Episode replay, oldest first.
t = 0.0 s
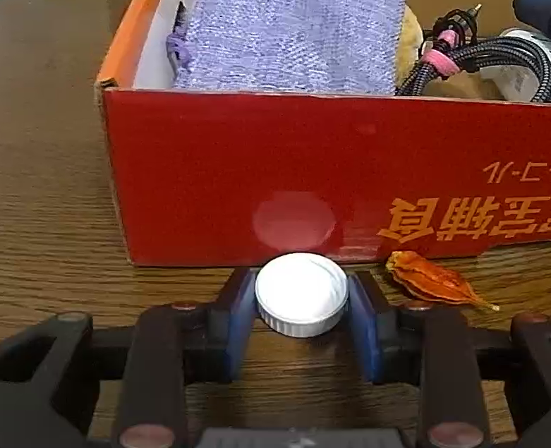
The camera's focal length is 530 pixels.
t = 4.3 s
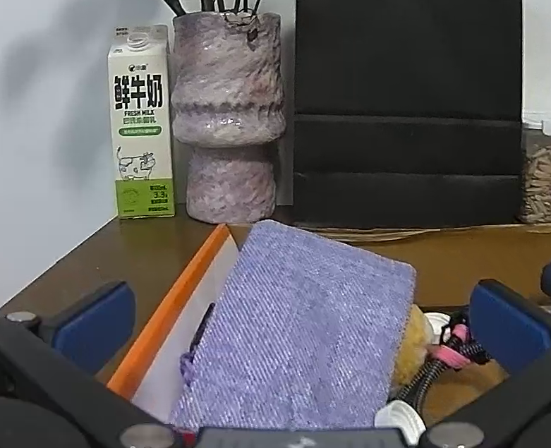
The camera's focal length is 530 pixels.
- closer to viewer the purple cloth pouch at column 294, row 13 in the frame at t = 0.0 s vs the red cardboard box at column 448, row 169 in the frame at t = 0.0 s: the red cardboard box
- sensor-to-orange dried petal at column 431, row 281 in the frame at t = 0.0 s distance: 17.5 cm
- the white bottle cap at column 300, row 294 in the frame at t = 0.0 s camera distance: 16.1 cm
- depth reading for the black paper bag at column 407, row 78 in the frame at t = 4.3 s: 53.9 cm
